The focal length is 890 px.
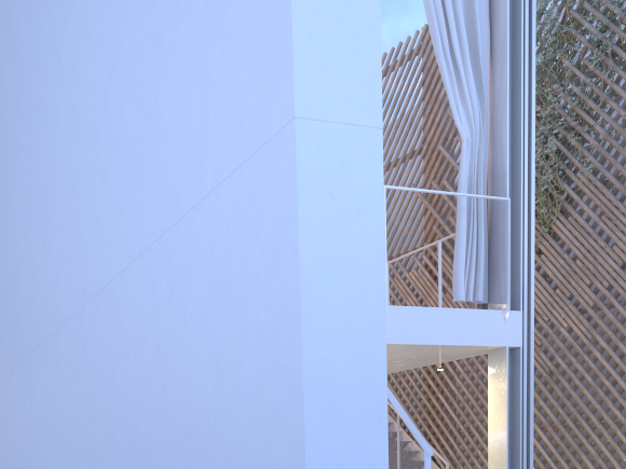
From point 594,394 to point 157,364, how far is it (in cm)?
422

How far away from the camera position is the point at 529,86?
184 inches

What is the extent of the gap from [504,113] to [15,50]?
8.26 ft

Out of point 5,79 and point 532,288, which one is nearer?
point 532,288

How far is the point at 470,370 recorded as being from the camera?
7175mm

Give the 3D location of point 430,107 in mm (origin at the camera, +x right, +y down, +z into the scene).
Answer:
(944, -942, 8150)

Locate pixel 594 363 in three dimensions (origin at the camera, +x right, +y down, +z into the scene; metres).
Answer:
(1.90, 0.83, 6.15)

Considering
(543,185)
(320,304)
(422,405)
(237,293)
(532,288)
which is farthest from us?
(422,405)

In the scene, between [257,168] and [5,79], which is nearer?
[257,168]

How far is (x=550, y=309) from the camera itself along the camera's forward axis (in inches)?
258

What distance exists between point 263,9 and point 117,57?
1254mm

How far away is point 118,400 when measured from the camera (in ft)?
10.5

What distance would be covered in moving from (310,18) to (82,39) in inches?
76.5

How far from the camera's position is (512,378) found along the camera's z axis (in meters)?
4.39

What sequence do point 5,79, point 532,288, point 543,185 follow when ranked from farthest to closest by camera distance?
1. point 543,185
2. point 5,79
3. point 532,288

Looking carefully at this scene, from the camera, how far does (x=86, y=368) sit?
3702 millimetres

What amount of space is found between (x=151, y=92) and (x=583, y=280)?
4.27 meters

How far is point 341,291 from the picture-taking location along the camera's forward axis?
186 cm

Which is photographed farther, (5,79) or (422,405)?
(422,405)

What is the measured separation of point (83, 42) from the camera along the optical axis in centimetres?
368

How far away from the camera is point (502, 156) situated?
15.0 ft

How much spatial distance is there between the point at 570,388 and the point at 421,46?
11.0ft

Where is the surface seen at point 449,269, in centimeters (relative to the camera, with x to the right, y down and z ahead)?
(109, 27, 756)
